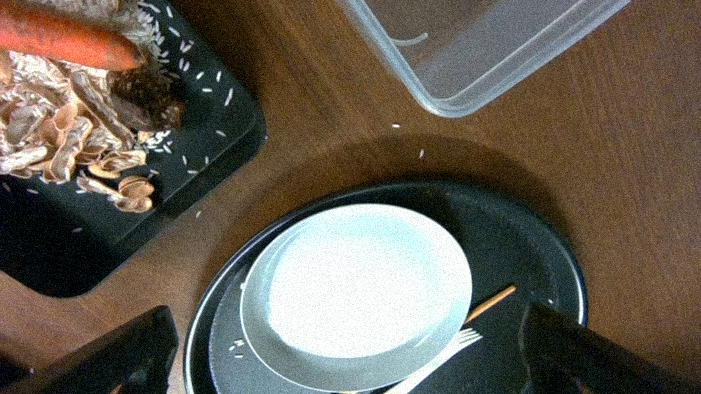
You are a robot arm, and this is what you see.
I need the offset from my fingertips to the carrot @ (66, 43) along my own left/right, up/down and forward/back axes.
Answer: Shift 14.6 centimetres left, 6.4 centimetres up and 12.6 centimetres forward.
